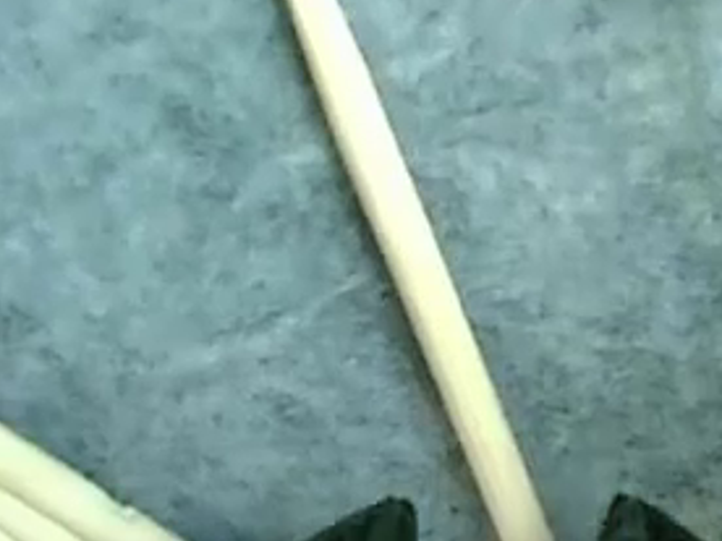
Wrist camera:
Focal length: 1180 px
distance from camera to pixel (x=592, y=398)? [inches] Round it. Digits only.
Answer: 5
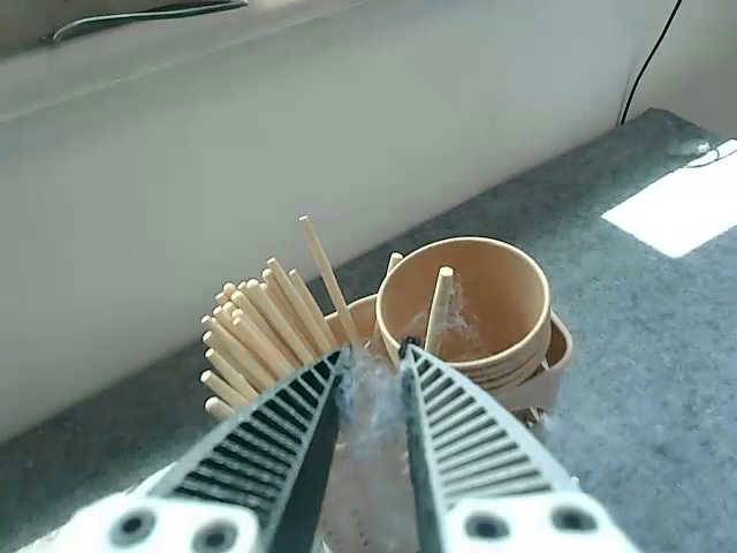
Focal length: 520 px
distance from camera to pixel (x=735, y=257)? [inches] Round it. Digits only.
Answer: 18
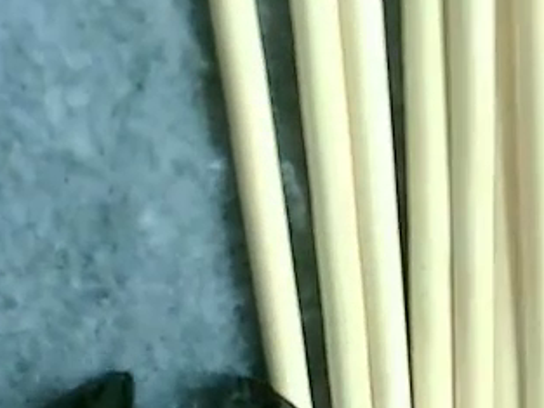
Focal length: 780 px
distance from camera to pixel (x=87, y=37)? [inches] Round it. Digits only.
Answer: 4
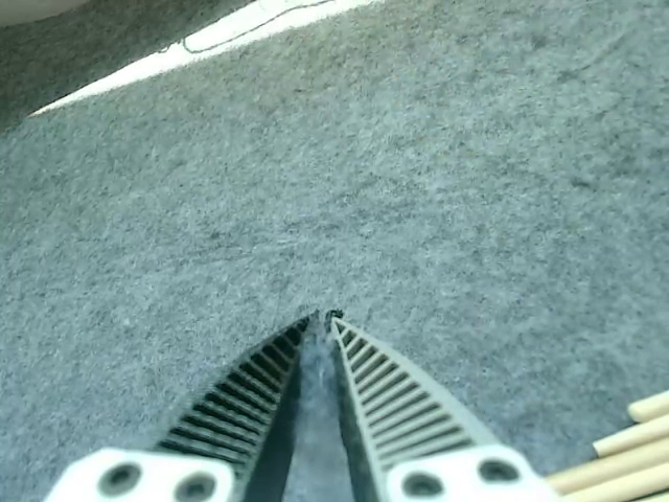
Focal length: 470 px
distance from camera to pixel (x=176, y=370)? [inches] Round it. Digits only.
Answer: 8
